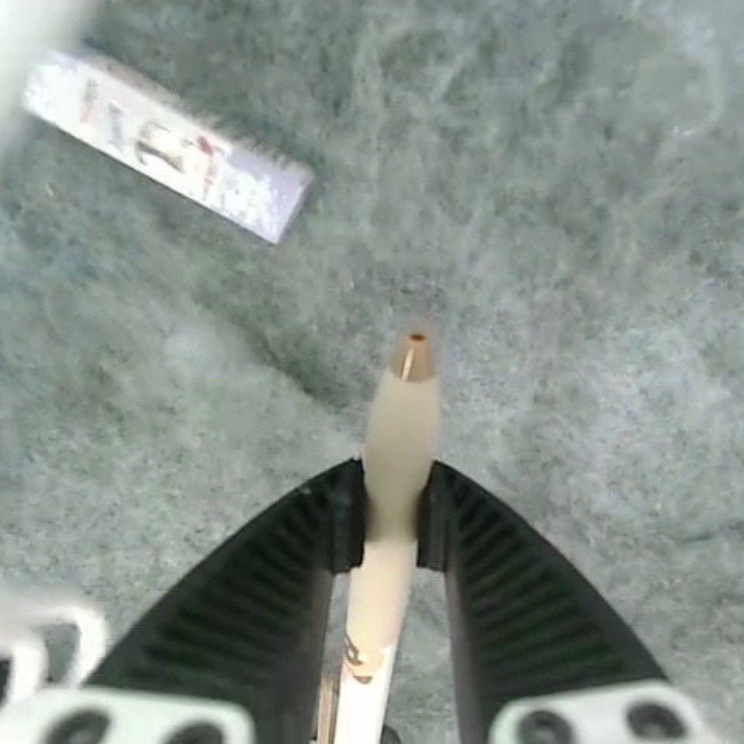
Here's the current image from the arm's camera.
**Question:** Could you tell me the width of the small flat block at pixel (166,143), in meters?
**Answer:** 0.017 meters

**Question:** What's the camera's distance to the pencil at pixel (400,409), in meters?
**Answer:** 0.117 meters

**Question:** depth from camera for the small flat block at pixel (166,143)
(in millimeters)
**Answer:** 156 millimeters

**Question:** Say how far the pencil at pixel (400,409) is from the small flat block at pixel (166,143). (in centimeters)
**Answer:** 8.8 centimeters

